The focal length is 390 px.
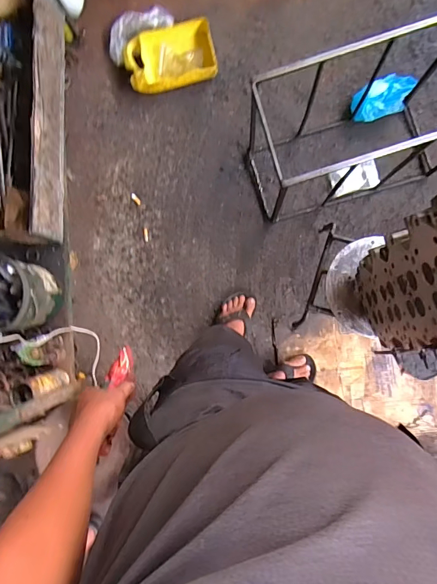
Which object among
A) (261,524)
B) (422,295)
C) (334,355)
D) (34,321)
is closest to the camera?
(261,524)

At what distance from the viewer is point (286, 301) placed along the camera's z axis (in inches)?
49.27

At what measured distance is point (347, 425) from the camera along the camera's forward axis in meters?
0.288

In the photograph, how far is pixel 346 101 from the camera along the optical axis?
1.250m

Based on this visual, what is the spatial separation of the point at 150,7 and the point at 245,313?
42.35 inches

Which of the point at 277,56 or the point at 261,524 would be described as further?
the point at 277,56

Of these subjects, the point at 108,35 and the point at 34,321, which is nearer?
the point at 34,321

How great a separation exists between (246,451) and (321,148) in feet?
3.907

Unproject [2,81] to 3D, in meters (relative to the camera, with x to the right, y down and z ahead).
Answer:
(-0.636, -0.620, 1.155)

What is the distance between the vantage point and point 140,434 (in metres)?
0.411

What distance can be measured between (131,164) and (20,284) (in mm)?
572

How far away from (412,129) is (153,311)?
993 millimetres

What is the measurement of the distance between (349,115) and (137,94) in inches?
27.88

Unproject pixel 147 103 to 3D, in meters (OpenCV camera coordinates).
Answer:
(-0.240, -0.636, 1.323)

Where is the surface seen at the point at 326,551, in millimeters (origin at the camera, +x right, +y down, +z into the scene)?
(55, 131, 198)

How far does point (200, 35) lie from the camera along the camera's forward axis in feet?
4.168

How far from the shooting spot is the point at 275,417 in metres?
0.290

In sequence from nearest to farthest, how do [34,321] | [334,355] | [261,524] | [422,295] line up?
1. [261,524]
2. [422,295]
3. [34,321]
4. [334,355]

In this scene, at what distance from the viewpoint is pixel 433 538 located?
215 millimetres

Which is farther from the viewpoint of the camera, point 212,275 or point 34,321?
point 212,275

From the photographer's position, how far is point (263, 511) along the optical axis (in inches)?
8.77

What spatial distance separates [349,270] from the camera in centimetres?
91.9

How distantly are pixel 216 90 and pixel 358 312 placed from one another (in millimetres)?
881
